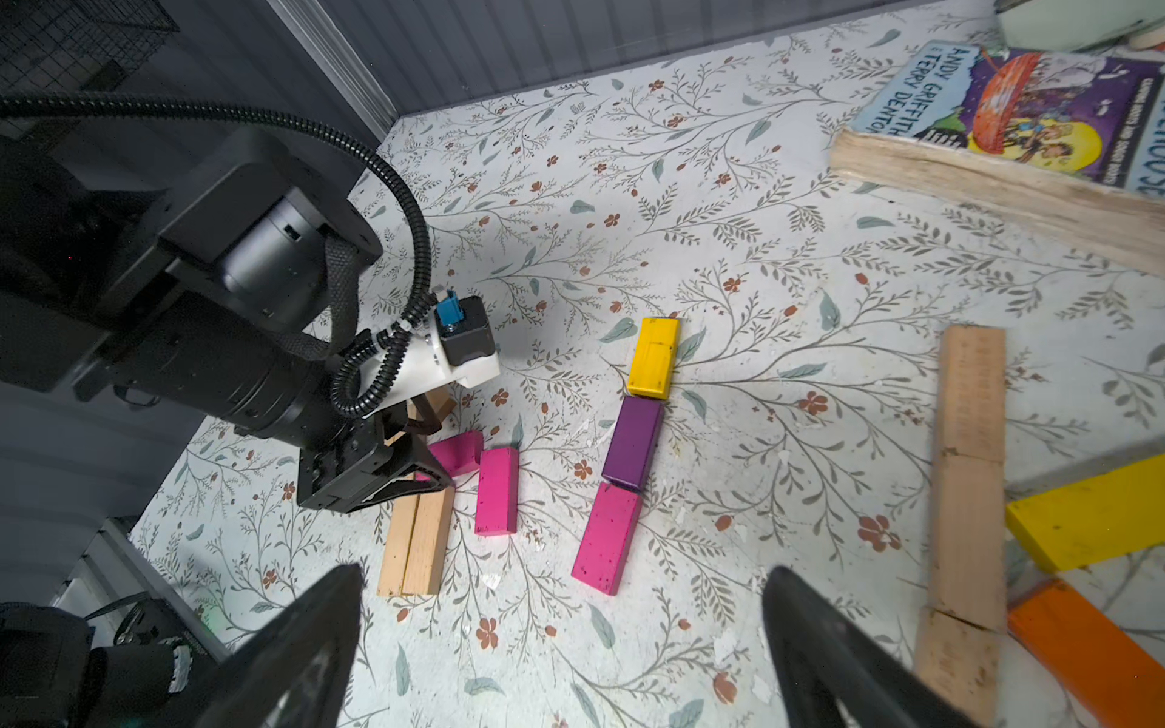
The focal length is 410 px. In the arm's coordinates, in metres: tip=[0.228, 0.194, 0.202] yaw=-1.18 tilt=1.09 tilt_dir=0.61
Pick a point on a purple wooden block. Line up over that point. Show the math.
Purple wooden block: at (641, 415)
Going straight down, the gripper lands at: (691, 624)
Offset right in the image ≈ -0.013 m
Offset up in the image ≈ 0.120 m
Image right, in the arm's axes = (cos(yaw), sin(yaw)) = (cos(-1.18), sin(-1.18)) = (0.381, -0.925)
Image up, in the arm's axes = (-sin(yaw), cos(yaw)) = (0.925, 0.381)
Move = offset right · image right + offset up · image up = -0.013 · (0.381, -0.925) + 0.120 · (0.925, 0.381) = (0.106, 0.058) m
Target = tip + move = (0.228, 0.194) + (0.106, 0.058) = (0.334, 0.252) m
Distance to move = √(0.106² + 0.058²) = 0.121 m
Lined up before moving (within 0.02 m)? 0.121 ≥ 0.02, so no
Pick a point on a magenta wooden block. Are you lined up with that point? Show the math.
Magenta wooden block: at (612, 519)
Going straight down, the gripper lands at: (691, 624)
Offset right in the image ≈ -0.040 m
Offset up in the image ≈ 0.055 m
Image right, in the arm's axes = (cos(yaw), sin(yaw)) = (cos(-1.18), sin(-1.18)) = (0.381, -0.925)
Image up, in the arm's axes = (-sin(yaw), cos(yaw)) = (0.925, 0.381)
Move = offset right · image right + offset up · image up = -0.040 · (0.381, -0.925) + 0.055 · (0.925, 0.381) = (0.036, 0.058) m
Target = tip + move = (0.228, 0.194) + (0.036, 0.058) = (0.264, 0.252) m
Distance to move = √(0.036² + 0.058²) = 0.068 m
Lined up (within 0.02 m)? 0.068 ≥ 0.02, so no
